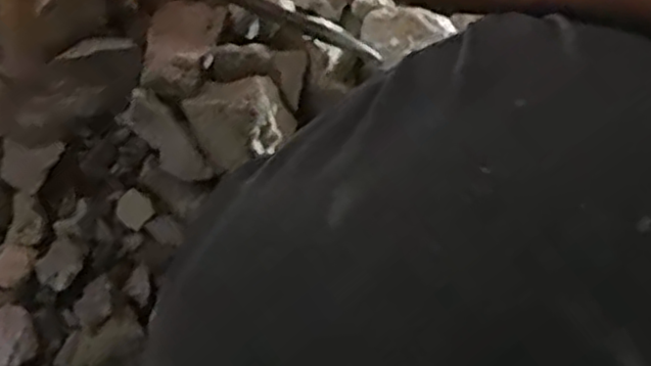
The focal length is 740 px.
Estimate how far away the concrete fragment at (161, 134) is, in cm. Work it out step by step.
Opposite edges: (132, 91), (207, 180)
Physical span ≈ 9.1 cm
Span in the image = √((207 - 132)² + (180 - 91)²) = 116 px
Distance from the camera = focal length × physical span / span in the image = 740 × 9.1 / 116 = 58.1 cm
